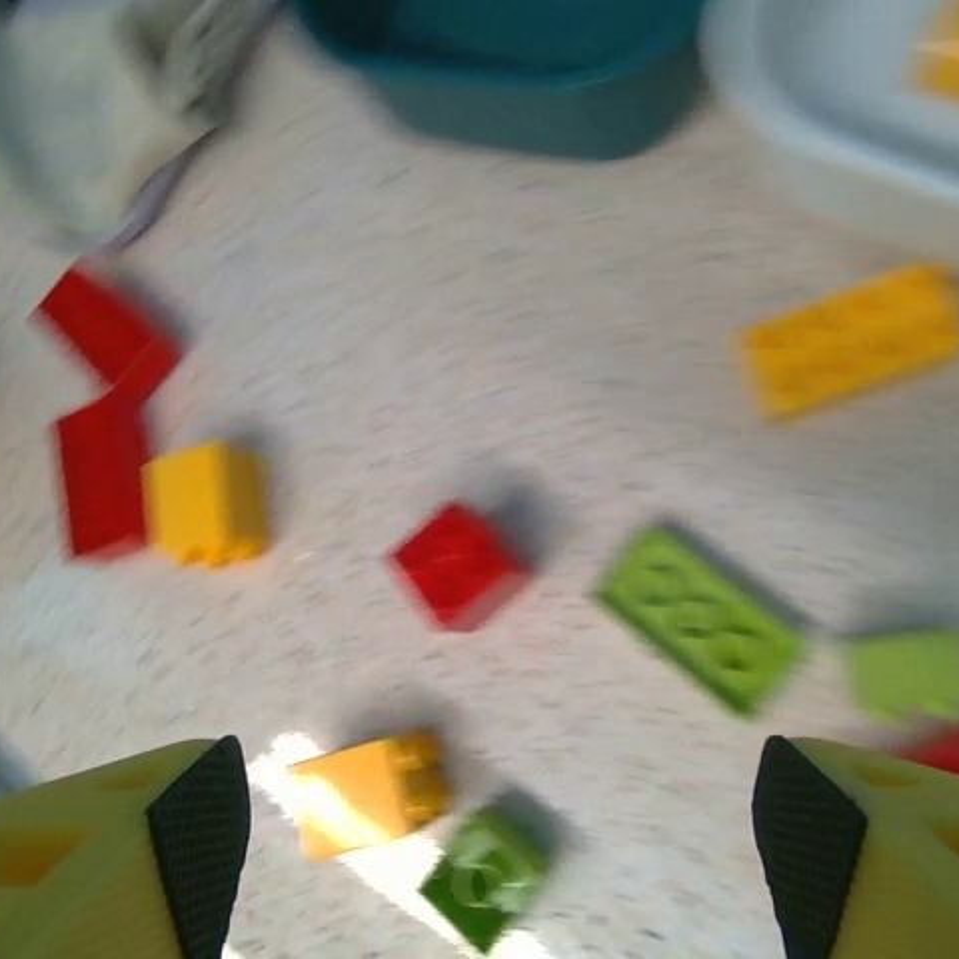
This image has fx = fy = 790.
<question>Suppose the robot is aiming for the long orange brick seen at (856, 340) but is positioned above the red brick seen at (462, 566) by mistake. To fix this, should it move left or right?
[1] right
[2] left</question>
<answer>[1] right</answer>
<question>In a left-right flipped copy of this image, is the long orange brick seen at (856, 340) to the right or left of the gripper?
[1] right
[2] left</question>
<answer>[2] left</answer>
